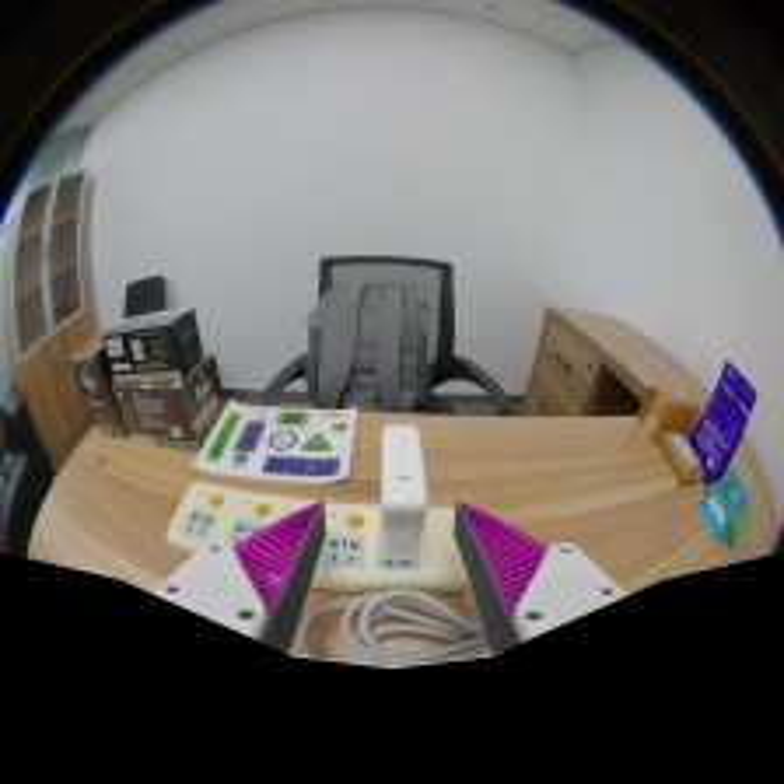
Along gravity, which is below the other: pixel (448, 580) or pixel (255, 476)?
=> Pixel (255, 476)
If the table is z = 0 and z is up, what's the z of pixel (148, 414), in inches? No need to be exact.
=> 2in
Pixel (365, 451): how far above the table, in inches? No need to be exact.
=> 0in
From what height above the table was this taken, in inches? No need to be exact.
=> 10in
